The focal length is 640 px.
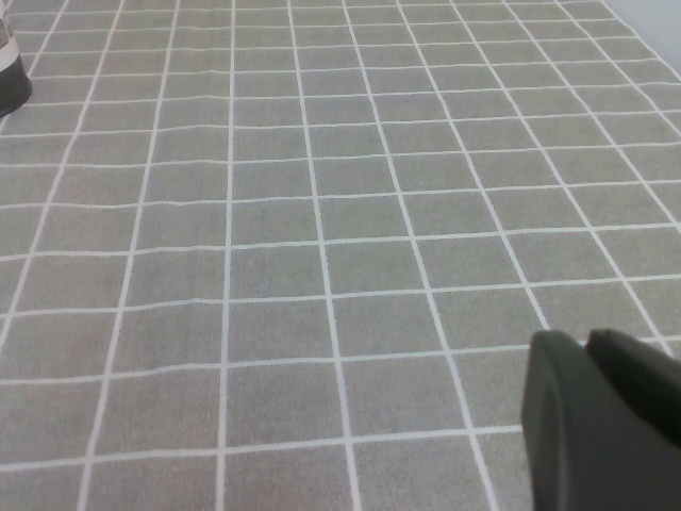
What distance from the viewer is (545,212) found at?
0.358 m

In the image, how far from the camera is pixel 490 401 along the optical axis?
0.865ft

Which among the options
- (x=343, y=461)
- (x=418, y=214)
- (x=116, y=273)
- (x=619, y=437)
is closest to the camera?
(x=619, y=437)

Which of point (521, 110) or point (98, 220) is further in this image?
point (521, 110)

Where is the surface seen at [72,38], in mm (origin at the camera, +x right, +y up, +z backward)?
(-205, 177, -514)

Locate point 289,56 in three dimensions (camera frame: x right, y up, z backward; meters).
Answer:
(-0.032, 0.159, -0.497)

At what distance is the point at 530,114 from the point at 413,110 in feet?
0.259

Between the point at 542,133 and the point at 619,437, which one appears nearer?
the point at 619,437

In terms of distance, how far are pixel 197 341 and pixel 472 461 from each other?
127 mm

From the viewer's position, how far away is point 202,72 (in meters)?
0.475

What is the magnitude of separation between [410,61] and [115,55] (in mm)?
224

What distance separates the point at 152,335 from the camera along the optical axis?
0.287m

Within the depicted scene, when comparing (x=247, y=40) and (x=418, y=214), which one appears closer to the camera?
(x=418, y=214)

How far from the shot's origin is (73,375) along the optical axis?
271 mm

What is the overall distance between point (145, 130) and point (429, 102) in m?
0.192

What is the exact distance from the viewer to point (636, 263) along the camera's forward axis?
32.8 centimetres

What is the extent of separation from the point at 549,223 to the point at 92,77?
33.2cm

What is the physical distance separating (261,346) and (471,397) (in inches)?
3.63

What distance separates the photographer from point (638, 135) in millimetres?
421

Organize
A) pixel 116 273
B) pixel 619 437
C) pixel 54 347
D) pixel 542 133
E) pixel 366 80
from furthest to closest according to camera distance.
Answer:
pixel 366 80, pixel 542 133, pixel 116 273, pixel 54 347, pixel 619 437

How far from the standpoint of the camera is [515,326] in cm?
29.5

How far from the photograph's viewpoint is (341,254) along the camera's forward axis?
32.9cm

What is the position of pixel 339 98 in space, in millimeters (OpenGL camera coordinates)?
(6, 115, -451)
